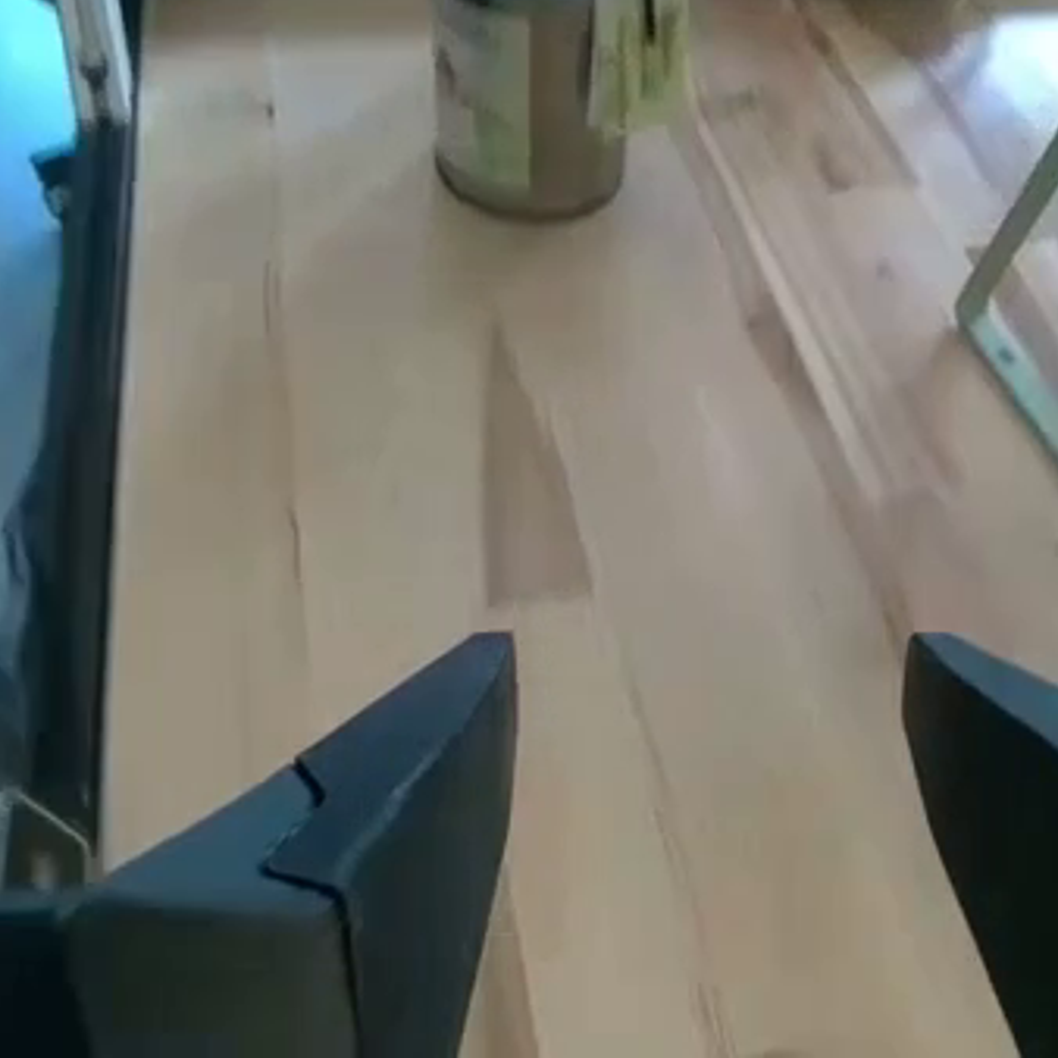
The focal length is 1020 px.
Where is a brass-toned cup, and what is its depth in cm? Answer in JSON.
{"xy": [536, 73], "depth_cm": 34.4}
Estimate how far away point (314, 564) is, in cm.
29.6
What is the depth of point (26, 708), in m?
0.254
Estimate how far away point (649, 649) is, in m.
0.292
